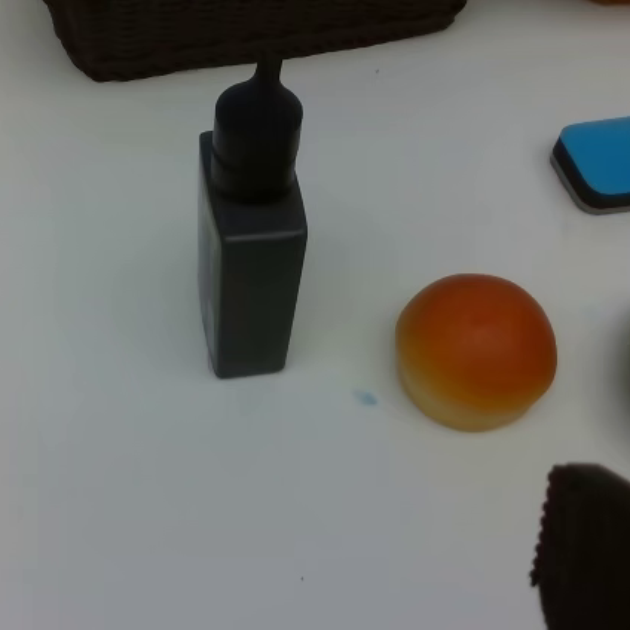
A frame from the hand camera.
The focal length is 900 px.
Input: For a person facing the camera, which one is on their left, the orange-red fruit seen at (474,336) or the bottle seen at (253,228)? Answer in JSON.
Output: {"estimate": "the orange-red fruit"}
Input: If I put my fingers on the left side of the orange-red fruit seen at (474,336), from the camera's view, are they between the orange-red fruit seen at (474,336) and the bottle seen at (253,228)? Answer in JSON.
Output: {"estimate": "yes"}
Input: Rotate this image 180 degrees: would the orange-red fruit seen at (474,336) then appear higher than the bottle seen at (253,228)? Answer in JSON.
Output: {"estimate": "yes"}
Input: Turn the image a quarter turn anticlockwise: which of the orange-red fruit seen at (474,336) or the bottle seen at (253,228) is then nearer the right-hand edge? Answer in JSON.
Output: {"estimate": "the orange-red fruit"}
